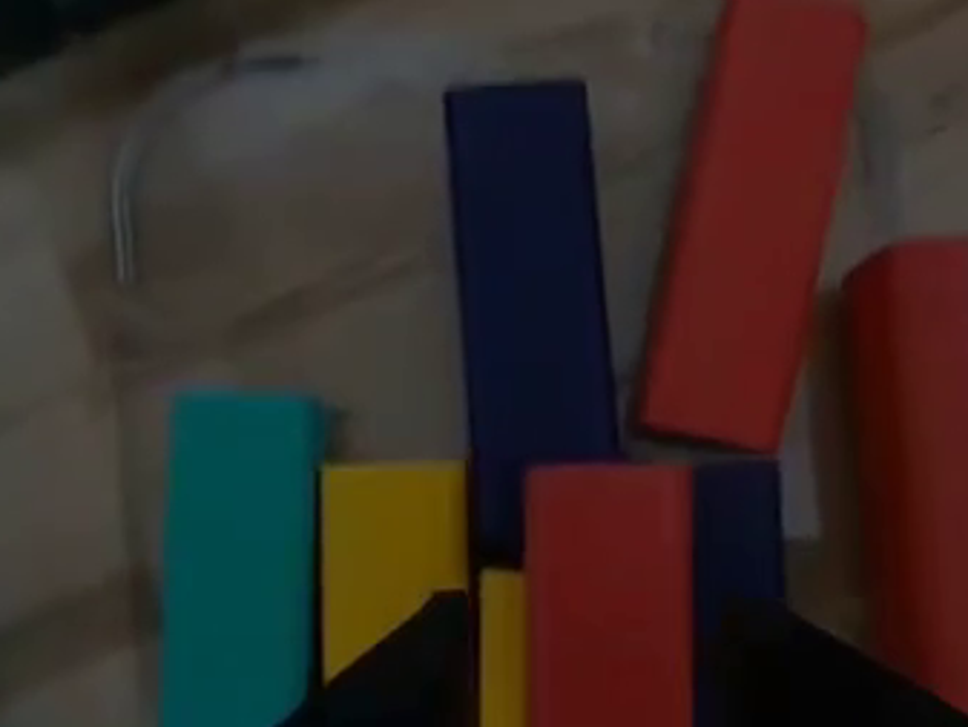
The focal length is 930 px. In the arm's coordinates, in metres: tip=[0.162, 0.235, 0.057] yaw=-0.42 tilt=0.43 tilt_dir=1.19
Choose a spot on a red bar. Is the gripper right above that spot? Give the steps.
Red bar: pixel (607, 716)
Going straight down, the gripper lands at: (593, 624)
Offset right in the image ≈ 0.002 m
Offset up in the image ≈ -0.014 m
Image right, in the arm's axes = (cos(yaw), sin(yaw)) = (cos(-0.42), sin(-0.42)) = (0.913, -0.408)
Image up, in the arm's axes = (-sin(yaw), cos(yaw)) = (0.408, 0.913)
Move = offset right × image right + offset up × image up = 0.002 × (0.913, -0.408) + (-0.014) × (0.408, 0.913) = (-0.004, -0.014) m
New position = tip + move = (0.162, 0.235) + (-0.004, -0.014) = (0.158, 0.221) m
Length of the move = √((-0.004)² + (-0.014)²) = 0.015 m
Lined up (within 0.02 m)? 0.015 < 0.02, so yes
